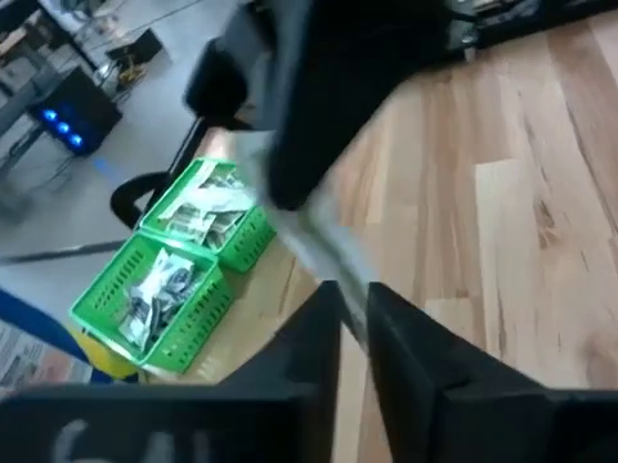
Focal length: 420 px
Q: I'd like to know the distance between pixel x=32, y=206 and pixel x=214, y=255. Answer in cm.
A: 344.3 cm
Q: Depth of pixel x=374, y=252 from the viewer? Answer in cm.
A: 38.3 cm
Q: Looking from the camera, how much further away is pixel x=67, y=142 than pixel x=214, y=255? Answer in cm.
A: 290.8 cm
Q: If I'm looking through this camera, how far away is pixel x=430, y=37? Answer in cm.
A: 13.0 cm
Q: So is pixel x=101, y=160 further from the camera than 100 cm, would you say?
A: yep
